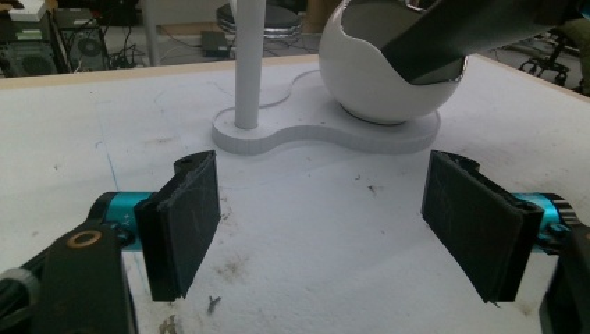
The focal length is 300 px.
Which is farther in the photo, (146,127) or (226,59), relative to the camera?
(226,59)

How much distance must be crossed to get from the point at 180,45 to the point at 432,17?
225.4cm

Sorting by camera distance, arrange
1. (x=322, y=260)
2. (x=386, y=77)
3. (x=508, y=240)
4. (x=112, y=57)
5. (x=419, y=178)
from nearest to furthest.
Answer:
(x=508, y=240)
(x=322, y=260)
(x=386, y=77)
(x=419, y=178)
(x=112, y=57)

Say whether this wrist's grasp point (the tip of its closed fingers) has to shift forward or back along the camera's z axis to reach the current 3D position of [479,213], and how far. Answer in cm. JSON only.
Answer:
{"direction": "back", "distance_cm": 3.5}

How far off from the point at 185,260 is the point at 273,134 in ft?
0.629

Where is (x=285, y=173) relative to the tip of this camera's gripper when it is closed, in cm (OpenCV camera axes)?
(-1.7, -0.3, 13.2)

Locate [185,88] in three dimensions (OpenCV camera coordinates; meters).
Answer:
(-0.121, -0.087, 0.332)

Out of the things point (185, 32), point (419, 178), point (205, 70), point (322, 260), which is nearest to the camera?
point (322, 260)

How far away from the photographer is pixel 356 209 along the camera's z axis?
0.736 ft

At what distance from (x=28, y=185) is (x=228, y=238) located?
139 mm

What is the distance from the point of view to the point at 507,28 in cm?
19.3

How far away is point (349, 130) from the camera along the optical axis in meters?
0.283

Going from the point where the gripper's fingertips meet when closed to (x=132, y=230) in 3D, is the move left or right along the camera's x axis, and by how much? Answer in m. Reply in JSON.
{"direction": "left", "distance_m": 0.050}

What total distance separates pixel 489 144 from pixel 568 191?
0.081m

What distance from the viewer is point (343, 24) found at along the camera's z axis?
0.282m

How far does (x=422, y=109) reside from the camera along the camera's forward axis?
268mm

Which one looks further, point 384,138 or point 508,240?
point 384,138

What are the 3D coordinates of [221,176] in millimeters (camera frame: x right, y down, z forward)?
(-56, 7, 232)

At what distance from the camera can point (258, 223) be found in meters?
0.201

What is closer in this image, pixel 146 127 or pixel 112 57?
pixel 146 127

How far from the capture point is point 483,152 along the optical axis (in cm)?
31.7

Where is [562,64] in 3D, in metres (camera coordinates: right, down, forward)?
(2.463, -0.943, 2.762)

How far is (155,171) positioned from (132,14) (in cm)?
264.9

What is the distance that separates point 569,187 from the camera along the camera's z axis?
0.942ft

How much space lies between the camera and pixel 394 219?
221 millimetres

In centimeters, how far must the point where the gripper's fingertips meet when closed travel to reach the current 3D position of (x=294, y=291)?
8.2

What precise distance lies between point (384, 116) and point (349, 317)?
0.178 metres
